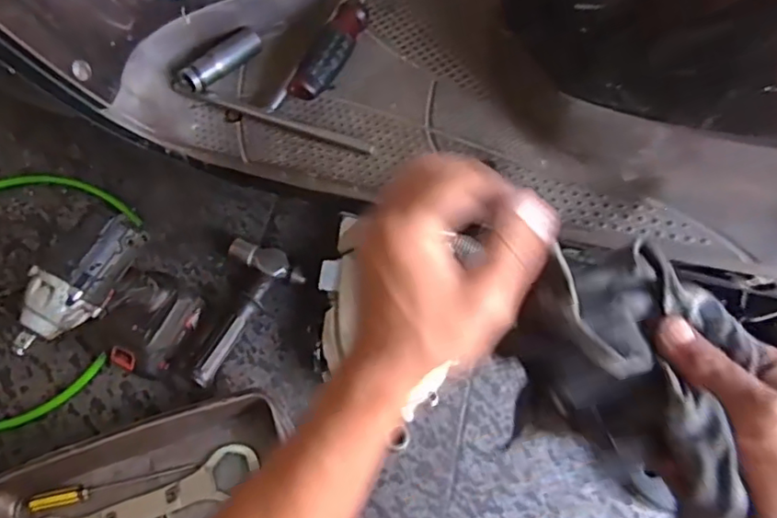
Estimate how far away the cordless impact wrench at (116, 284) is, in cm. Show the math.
Edge pixels: (27, 276), (203, 307)
Real size parallel to the image plane ≈ 18.8 cm
Size in pixels = √((203 - 27)² + (307 - 276)²) = 179 px
Focal length ≈ 580 px
Distance = focal length · real size / size in pixels = 580 · 18.8 / 179 = 60.9 cm
